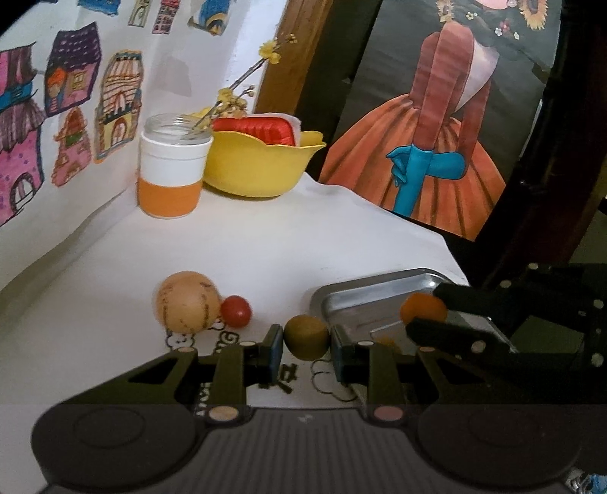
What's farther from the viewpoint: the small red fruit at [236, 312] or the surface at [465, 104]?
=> surface at [465, 104]
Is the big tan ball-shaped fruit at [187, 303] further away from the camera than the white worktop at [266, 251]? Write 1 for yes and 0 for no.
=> 0
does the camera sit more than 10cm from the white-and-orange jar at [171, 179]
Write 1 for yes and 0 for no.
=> 1
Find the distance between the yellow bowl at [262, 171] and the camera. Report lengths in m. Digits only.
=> 0.343
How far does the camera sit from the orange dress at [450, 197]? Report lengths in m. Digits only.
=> 0.785
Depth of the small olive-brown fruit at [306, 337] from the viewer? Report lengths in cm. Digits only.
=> 15.1
